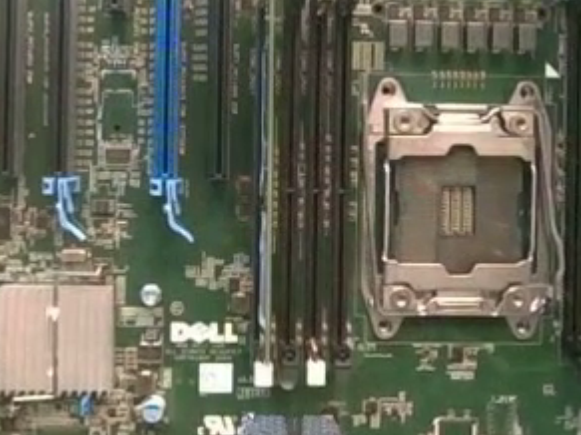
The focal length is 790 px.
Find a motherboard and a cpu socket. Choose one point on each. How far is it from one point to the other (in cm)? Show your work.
Motherboard: at (228, 104), depth ≈ 31.3 cm
Cpu socket: at (450, 218), depth ≈ 31.6 cm
Difference across the image ≈ 10.0 cm
Depth difference = 31.6 - 31.3 = 0.3 cm
Distance = sqrt(difference across the image^2 + depth difference^2) = sqrt(10.0^2 + 0.3^2) = 10.0 cm
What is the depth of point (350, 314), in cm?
31.7
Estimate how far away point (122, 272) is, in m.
0.315
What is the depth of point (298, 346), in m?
0.312
